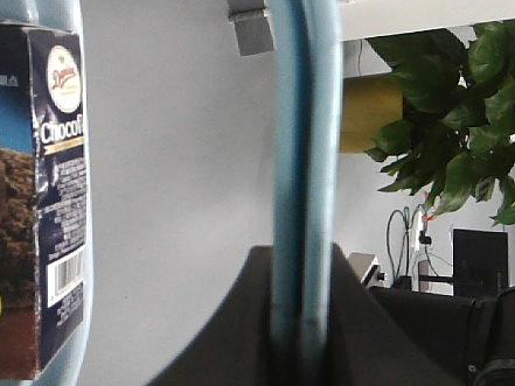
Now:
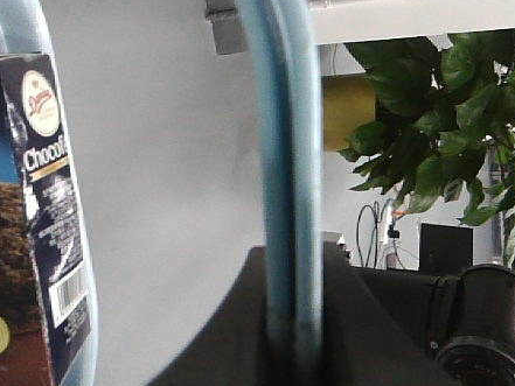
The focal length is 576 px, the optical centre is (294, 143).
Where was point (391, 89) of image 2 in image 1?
[418, 85]
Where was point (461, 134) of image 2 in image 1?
[492, 129]
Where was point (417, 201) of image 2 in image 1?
[447, 199]
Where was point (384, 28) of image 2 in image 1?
[408, 22]
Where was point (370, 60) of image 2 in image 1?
[396, 57]
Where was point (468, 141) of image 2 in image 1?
[499, 137]
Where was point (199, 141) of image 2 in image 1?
[223, 141]
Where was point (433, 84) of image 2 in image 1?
[461, 82]
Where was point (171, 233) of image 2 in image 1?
[196, 233]
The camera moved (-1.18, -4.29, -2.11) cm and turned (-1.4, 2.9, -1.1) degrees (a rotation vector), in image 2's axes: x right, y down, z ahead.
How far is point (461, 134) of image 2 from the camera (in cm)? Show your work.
Same point in image 1: (492, 129)
Lens distortion: small
Corrected for the turn = (492, 129) rotated by (1.4, -2.9, 1.1) degrees = (460, 119)
Shift in y = 119 - 134 = -15 px
Pixels from centre = 119 - 143 = -24 px
Depth = (focal length * move down - pixels from centre * move ahead) / shift = (576 * (-4.29) - (-24) * (-2.11)) / (-15) = (-2471.04 - 50.64) / (-15) = -2521.68 / (-15) = 168.1 cm
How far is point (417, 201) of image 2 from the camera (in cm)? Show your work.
Same point in image 1: (447, 199)
Lens distortion: small
Corrected for the turn = (447, 199) rotated by (1.4, -2.9, 1.1) degrees = (415, 187)
Shift in y = 187 - 201 = -14 px
Pixels from centre = 187 - 143 = 44 px
Depth = (focal length * move down - pixels from centre * move ahead) / shift = (576 * (-4.29) - 44 * (-2.11)) / (-14) = (-2471.04 - (-92.84)) / (-14) = -2378.2 / (-14) = 169.9 cm
